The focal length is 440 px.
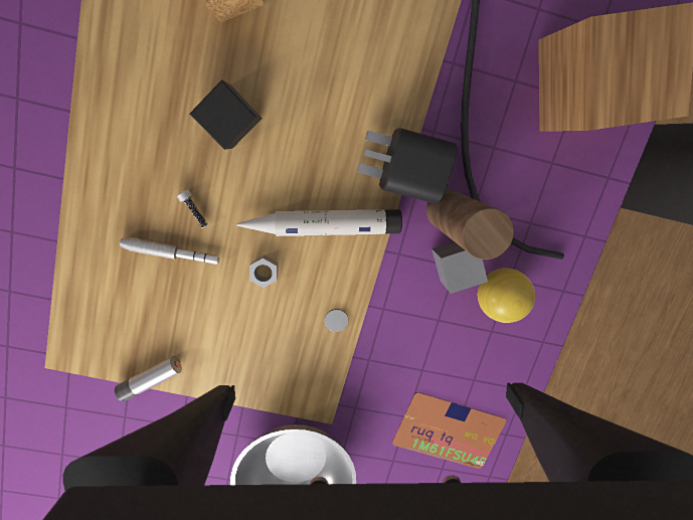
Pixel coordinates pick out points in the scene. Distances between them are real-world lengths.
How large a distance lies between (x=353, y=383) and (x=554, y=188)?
0.215 metres

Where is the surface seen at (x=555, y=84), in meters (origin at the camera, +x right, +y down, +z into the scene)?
(0.133, -0.111, 0.279)

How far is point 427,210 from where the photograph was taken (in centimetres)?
31.3

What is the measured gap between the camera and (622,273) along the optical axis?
119.2 centimetres

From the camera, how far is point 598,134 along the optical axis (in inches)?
12.23

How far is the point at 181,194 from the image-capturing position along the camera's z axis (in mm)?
296

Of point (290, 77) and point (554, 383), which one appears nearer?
point (290, 77)

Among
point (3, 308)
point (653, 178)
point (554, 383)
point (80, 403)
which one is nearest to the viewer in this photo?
point (3, 308)

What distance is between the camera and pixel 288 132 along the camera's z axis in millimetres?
297

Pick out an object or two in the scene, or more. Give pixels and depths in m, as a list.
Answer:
- marker (328, 222): 0.299 m
- cube (458, 268): 0.303 m
- nut (260, 279): 0.318 m
- plug (412, 164): 0.274 m
- ball (506, 296): 0.300 m
- cylinder (472, 224): 0.235 m

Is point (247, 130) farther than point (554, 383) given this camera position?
No

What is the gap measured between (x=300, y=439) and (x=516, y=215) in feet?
0.811

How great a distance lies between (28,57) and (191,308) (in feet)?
0.627

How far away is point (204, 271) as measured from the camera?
12.62 inches

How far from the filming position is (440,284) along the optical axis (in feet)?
1.099

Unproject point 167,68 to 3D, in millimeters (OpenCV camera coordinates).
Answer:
(-115, -123, 283)

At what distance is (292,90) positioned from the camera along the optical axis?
290 mm

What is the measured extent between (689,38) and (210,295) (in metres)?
0.337
